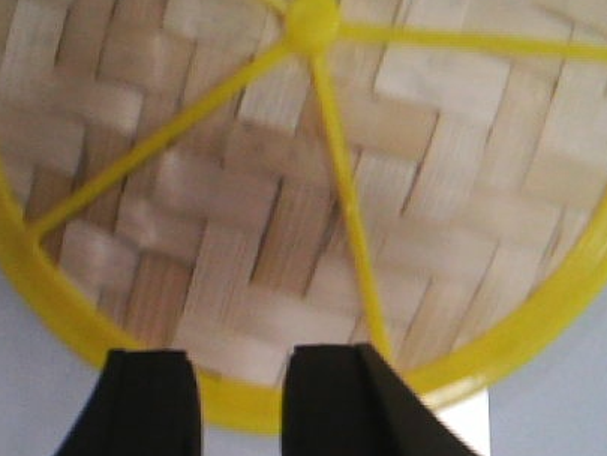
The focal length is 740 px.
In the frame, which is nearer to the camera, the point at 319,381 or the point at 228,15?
the point at 319,381

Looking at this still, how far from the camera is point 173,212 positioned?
8.07 inches

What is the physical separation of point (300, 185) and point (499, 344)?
0.250 feet

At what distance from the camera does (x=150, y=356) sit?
0.106 metres

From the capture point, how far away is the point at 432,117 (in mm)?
204

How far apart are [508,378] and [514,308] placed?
0.032 metres

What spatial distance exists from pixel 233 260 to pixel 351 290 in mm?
34

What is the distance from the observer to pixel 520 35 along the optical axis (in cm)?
20.9

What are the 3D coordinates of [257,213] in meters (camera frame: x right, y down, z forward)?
(-0.013, -0.004, 0.204)

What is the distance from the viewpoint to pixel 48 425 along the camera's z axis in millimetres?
234

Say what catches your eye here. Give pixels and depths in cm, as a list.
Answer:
- flat woven lid (309, 116): 19.9 cm

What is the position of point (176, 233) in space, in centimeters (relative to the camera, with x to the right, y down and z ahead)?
(-3.6, 0.2, 20.6)

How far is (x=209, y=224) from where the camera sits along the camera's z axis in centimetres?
20.5

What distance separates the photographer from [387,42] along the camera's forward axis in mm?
199

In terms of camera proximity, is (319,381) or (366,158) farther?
(366,158)

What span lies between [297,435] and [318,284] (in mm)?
114

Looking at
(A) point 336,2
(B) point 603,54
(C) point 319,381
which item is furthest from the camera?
(B) point 603,54

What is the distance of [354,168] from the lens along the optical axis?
7.98 inches
